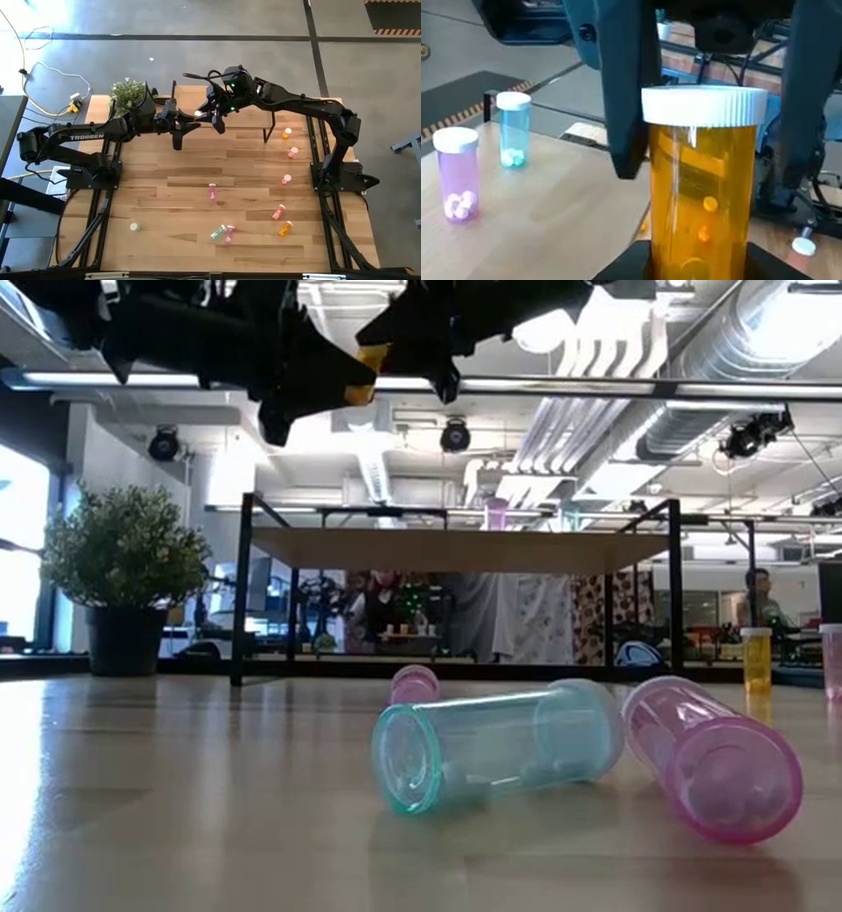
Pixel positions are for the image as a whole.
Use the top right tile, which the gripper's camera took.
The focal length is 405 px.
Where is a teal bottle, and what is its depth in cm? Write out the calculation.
Position in the image: (513, 129)
Edge pixels: (513, 92), (513, 168)
Size in pixels = 168 - 92 = 76 px
Physical size: about 6.6 cm
Depth = focal length * physical size / size in pixels = 405 * 6.6 / 76 = 35.2 cm
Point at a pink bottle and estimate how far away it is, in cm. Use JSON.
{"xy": [456, 172], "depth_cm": 26.3}
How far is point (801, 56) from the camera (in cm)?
9.8
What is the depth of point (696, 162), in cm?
8.4
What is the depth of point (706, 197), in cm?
8.6
